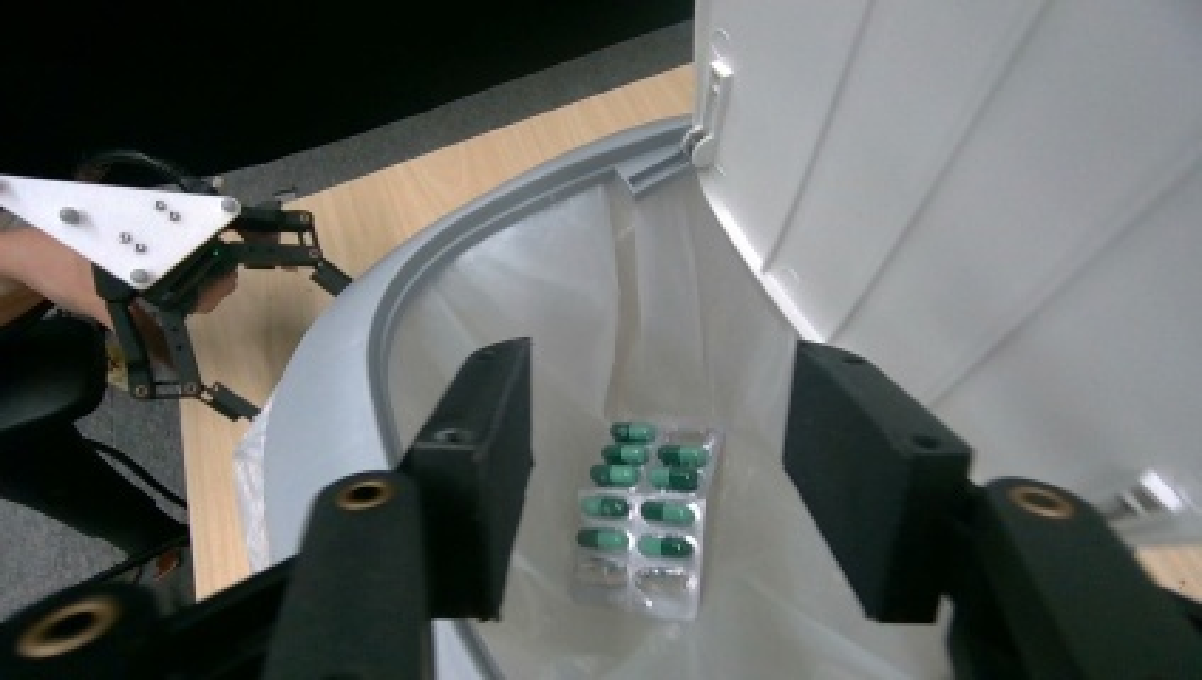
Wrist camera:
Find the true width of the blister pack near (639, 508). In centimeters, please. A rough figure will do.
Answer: roughly 5 centimeters
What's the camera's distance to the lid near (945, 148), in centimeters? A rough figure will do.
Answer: roughly 13 centimeters
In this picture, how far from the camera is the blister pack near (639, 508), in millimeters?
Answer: roughly 247 millimeters
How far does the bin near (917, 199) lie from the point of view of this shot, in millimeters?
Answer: roughly 139 millimeters
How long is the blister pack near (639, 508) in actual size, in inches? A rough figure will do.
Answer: roughly 3 inches
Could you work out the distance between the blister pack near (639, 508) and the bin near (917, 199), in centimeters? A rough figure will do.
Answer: roughly 16 centimeters
